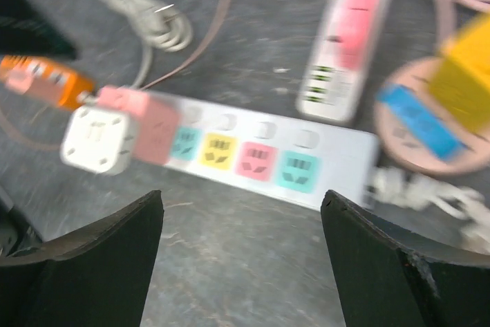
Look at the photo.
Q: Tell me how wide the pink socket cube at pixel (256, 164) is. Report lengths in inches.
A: Approximately 1.4 inches
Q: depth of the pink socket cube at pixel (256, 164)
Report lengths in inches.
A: Approximately 11.4 inches
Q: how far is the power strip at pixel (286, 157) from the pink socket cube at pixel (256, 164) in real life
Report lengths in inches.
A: Approximately 1.2 inches
